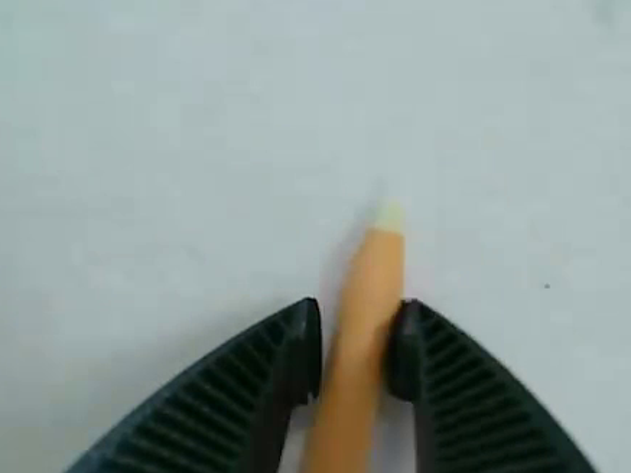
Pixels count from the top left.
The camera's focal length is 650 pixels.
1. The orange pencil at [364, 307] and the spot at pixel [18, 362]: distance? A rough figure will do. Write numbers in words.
Seven centimetres
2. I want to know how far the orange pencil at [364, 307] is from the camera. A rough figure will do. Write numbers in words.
Fourteen centimetres
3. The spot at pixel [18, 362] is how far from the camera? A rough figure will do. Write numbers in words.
Fourteen centimetres
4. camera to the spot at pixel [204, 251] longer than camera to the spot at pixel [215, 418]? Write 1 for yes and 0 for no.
1
